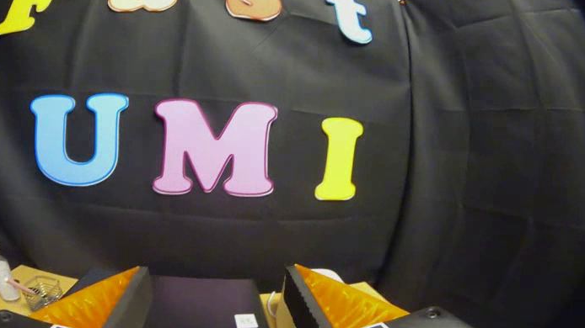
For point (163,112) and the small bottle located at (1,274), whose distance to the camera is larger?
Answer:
point (163,112)
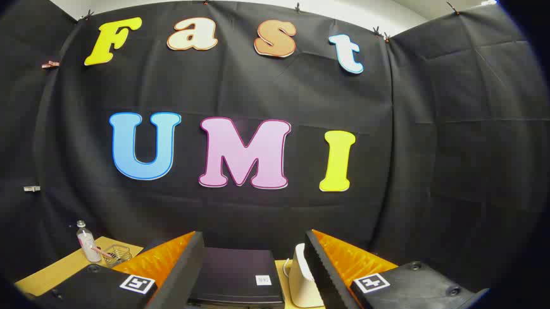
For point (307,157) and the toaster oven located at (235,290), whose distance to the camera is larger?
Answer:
point (307,157)
